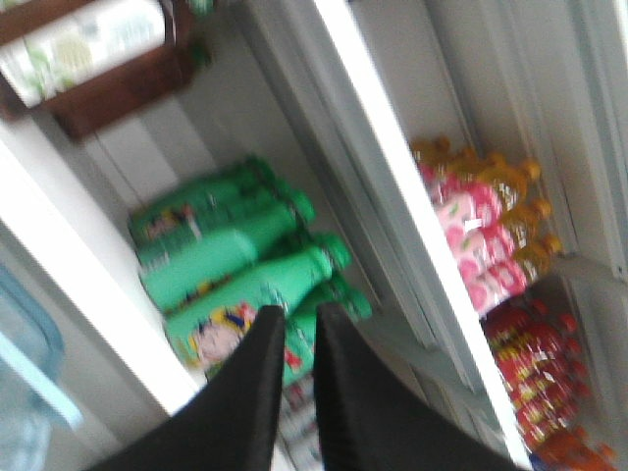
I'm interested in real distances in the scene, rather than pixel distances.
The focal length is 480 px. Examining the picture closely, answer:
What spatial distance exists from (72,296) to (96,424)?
571 millimetres

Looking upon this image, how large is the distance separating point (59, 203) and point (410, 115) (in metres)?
0.608

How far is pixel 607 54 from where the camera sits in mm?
541

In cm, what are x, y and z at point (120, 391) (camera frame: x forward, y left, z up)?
(85.9, 31.6, -30.5)

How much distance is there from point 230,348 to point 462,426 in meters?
0.519

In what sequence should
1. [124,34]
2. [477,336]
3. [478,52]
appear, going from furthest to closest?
[478,52] → [477,336] → [124,34]

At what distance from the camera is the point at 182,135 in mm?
746

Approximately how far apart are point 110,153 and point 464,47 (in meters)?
0.576

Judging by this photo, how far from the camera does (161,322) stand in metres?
0.493

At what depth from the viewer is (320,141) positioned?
0.674 m

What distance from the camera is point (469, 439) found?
0.066 metres

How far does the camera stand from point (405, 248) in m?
0.571

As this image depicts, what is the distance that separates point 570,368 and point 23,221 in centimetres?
83.6

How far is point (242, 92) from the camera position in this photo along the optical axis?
0.755 meters

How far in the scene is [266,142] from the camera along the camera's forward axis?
791 mm

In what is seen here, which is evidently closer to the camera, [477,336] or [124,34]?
[124,34]

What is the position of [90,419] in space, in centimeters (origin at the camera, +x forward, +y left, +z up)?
(85.0, 36.4, -35.1)

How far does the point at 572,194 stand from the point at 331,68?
474mm

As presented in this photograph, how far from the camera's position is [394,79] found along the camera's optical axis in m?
0.822

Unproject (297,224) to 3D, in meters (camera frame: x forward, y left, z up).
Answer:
(0.549, 0.003, -0.008)

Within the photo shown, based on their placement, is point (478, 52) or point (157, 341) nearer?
point (157, 341)

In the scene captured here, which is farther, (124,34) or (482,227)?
(482,227)

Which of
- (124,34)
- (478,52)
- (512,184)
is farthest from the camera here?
(478,52)
